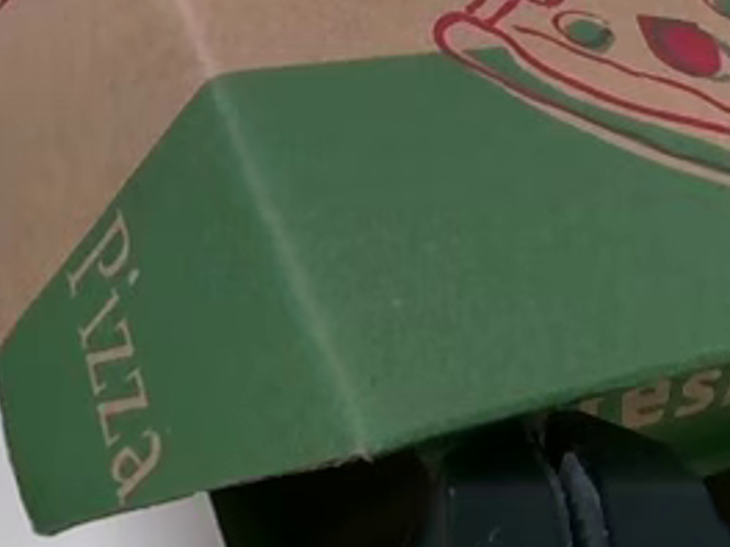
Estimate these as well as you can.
<question>Depth reading at point column 684, row 396?</question>
<answer>The distance from the camera to point column 684, row 396 is 103 millimetres.</answer>
<question>Range to point column 172, row 330?</question>
<answer>Relative to the camera, point column 172, row 330 sits at a depth of 100 millimetres.</answer>
<question>What's the range from the camera to point column 106, row 424?</question>
<answer>From the viewpoint of this photo, point column 106, row 424 is 105 millimetres away.</answer>
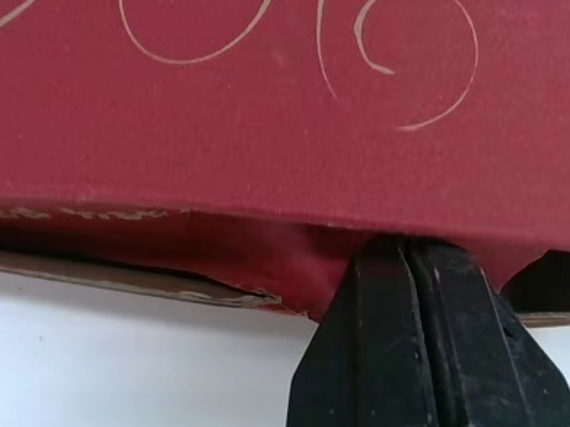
<question>Depth reading at point column 190, row 53?</question>
<answer>The distance from the camera to point column 190, row 53 is 100 millimetres.</answer>
<question>Range to point column 6, row 163?</question>
<answer>Relative to the camera, point column 6, row 163 sits at a depth of 99 millimetres.</answer>
<question>What's the range from the camera to point column 110, row 70?</question>
<answer>From the viewpoint of this photo, point column 110, row 70 is 102 millimetres away.</answer>
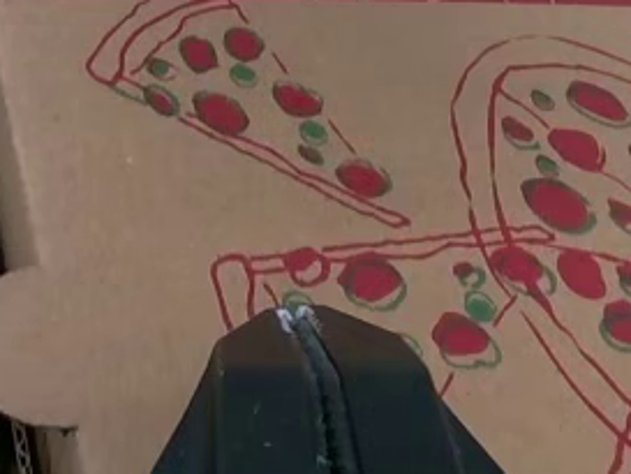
<question>Depth reading at point column 345, row 95?</question>
<answer>The distance from the camera to point column 345, row 95 is 140 millimetres.</answer>
<question>Range to point column 197, row 52?</question>
<answer>Relative to the camera, point column 197, row 52 sits at a depth of 135 millimetres.</answer>
<question>What's the range from the camera to point column 343, row 10?</question>
<answer>From the viewpoint of this photo, point column 343, row 10 is 151 millimetres away.</answer>
